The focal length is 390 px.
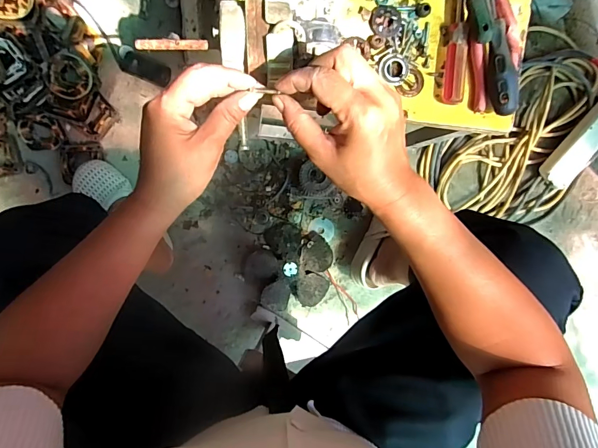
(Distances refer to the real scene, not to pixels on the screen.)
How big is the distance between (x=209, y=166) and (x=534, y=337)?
0.31 meters

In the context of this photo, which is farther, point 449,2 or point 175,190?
point 449,2

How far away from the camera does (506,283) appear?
33.0cm

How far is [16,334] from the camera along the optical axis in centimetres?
31.1

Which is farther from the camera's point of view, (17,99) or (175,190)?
(17,99)

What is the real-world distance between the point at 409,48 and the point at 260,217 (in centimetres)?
50.5

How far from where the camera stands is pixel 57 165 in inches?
31.39

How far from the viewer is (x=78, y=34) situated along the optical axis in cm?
72.4

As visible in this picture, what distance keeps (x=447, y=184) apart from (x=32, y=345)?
80.2cm

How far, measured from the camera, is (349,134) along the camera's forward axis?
0.29m

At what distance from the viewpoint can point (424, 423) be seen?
42.9 centimetres

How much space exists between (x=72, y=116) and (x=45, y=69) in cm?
8.8

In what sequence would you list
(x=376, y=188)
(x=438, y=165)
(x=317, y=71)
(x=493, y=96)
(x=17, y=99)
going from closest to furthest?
1. (x=317, y=71)
2. (x=376, y=188)
3. (x=493, y=96)
4. (x=17, y=99)
5. (x=438, y=165)

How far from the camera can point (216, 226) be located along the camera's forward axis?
851 mm

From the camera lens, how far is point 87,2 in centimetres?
78.3

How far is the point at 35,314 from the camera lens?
12.12 inches

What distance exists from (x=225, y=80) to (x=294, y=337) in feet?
2.21

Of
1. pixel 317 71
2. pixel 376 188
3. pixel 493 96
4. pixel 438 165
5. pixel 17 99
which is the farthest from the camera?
pixel 438 165

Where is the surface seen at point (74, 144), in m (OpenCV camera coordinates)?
(-0.458, -0.163, 0.787)

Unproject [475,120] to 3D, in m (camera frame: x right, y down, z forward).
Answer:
(0.201, -0.119, 0.441)

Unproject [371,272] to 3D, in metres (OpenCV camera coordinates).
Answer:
(0.151, 0.101, 0.805)

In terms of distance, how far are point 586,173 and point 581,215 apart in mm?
100

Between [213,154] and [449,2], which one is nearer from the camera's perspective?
[213,154]
